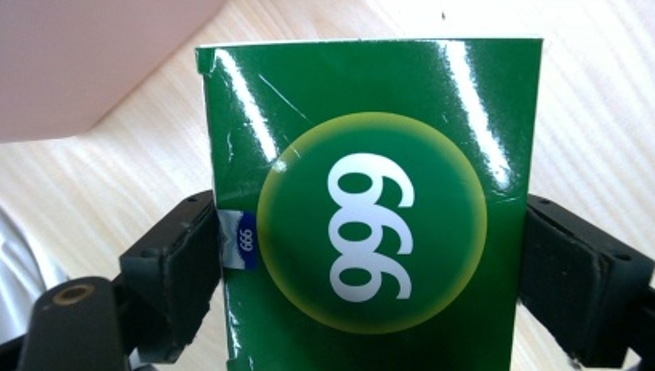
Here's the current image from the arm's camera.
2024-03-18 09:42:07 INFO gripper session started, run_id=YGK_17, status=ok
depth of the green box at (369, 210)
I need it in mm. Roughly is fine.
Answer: Around 80 mm
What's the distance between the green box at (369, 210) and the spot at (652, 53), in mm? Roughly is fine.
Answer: Around 222 mm
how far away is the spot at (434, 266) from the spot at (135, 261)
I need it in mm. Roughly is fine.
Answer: Around 63 mm
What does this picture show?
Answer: A green box with white digits on it is held between two black gripper fingers above a light wood-grain surface.
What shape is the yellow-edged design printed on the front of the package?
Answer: It is a circle.
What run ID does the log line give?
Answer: The run ID is YGK_17.
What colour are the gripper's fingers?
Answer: Black
